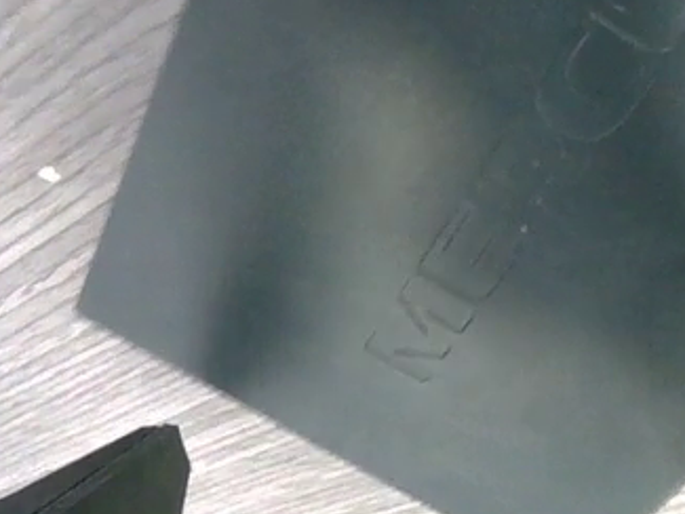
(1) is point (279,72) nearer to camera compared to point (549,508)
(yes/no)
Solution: Yes.
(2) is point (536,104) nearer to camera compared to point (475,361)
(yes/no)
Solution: Yes.
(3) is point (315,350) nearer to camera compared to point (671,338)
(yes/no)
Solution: No.
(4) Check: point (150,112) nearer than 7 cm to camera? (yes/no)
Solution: No.
